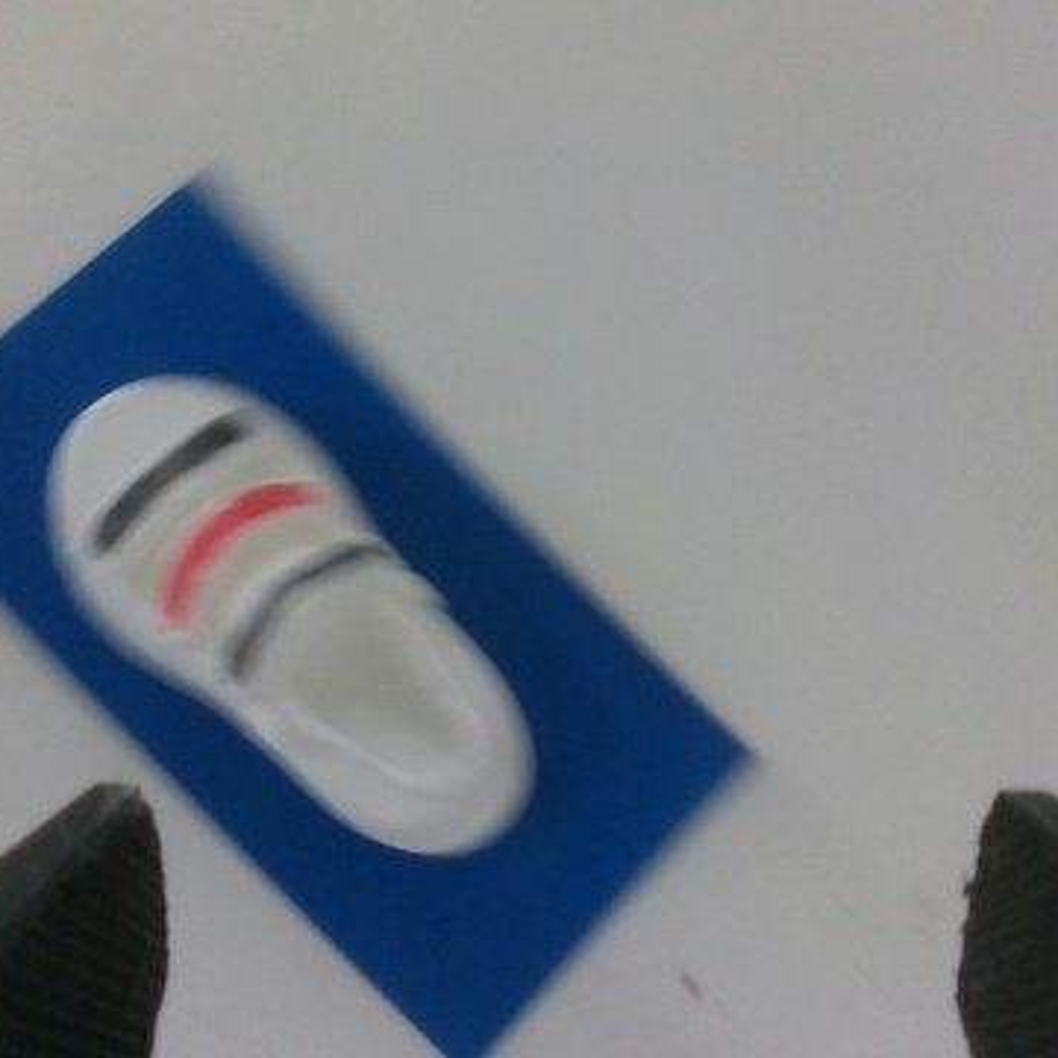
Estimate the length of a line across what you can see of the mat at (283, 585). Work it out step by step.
Physical span ≈ 18.7 cm
Endpoints: (24, 319), (604, 915)
Span in the image = √((604 - 24)² + (915 - 319)²) = 832 px
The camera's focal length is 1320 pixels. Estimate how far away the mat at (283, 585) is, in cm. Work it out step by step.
Depth = focal length × physical span / span in the image = 1320 × 18.7 / 832 = 29.7 cm
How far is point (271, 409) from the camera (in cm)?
30.3
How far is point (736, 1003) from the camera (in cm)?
30.0
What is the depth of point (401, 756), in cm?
25.9
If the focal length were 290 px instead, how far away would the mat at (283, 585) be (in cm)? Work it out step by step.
Depth = focal length × physical span / span in the image = 290 × 18.7 / 832 = 6.5 cm
